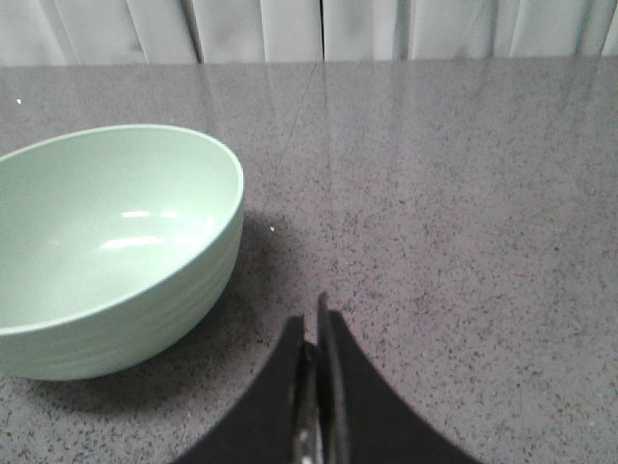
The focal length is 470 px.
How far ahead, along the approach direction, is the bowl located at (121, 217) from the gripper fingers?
~10.2 inches
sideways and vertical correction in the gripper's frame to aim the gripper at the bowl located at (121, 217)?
left by 6.0 inches, then down by 2.4 inches
